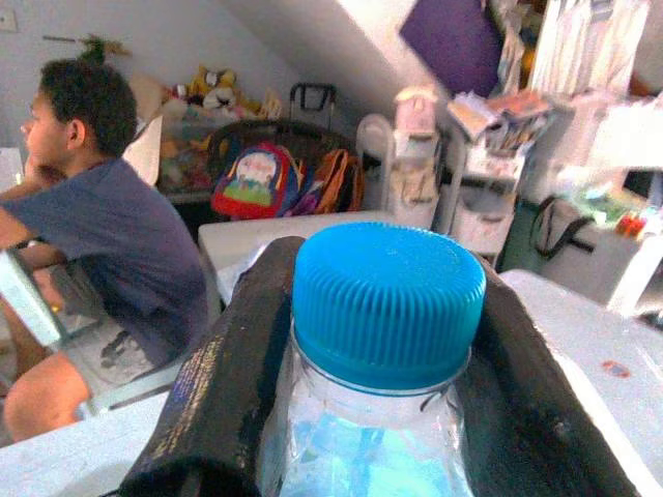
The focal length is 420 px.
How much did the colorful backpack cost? Can't tell from the photo.
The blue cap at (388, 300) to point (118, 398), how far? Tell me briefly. Close to 957 millimeters.
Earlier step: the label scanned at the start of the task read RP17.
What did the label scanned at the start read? RP17
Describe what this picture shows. A dark gripper holds a clear bottle with a blue cap in a cluttered room, with a person in a dark shirt sitting on a chair at the left and bags, stuffed toys and white furniture behind.
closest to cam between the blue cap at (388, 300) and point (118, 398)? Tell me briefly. It's the blue cap at (388, 300).
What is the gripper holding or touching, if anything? It is holding a clear bottle with a blue ribbed cap between its dark fingers.
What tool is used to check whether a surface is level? A spirit level.
